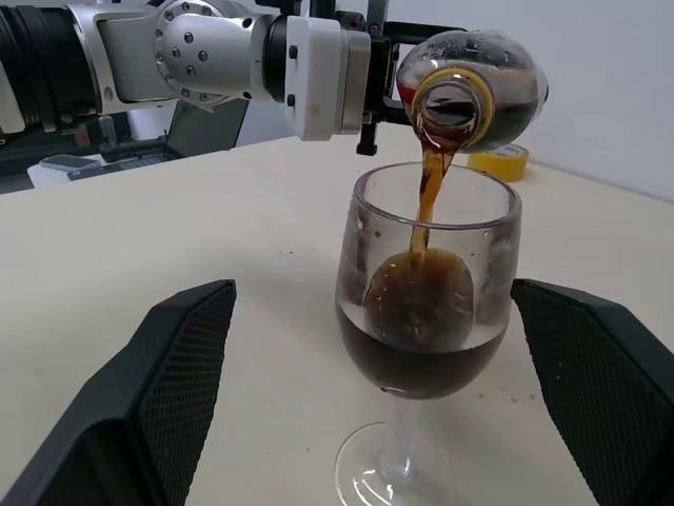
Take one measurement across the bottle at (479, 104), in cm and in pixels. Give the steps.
True size ≈ 4.7 cm
Edges: (447, 32), (498, 145)
Size in pixels = √((498 - 447)² + (145 - 32)²) = 124 px
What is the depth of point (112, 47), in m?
0.23
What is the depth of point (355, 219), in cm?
15.8
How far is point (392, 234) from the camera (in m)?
0.15
